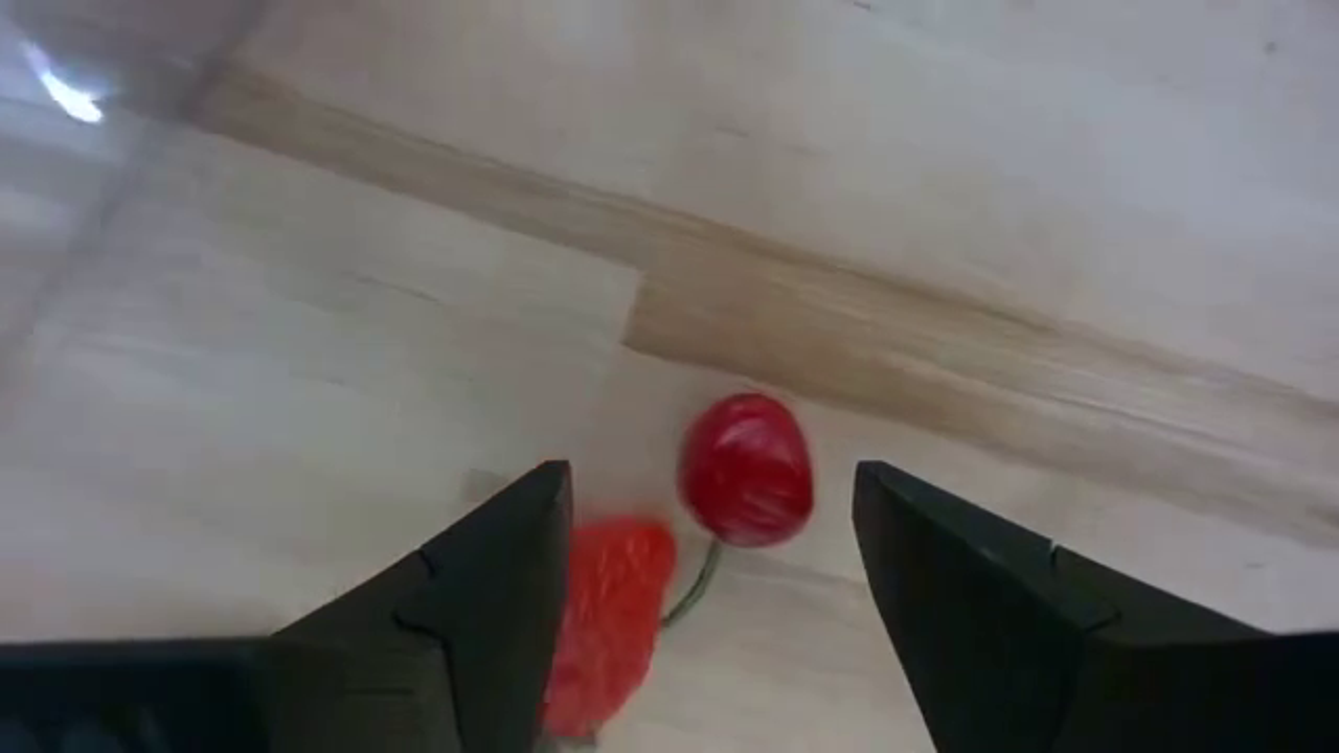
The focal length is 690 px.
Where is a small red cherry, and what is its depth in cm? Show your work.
Position in the image: (747, 465)
Edges: (685, 508), (808, 520)
Size in the image = sqrt((808 - 685)^2 + (520 - 508)^2) = 124 px
True size: about 2.0 cm
Depth = focal length * true size / size in the image = 690 * 2.0 / 124 = 11.1 cm
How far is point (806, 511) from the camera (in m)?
0.111
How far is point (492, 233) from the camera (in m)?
0.113
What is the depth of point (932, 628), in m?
0.084
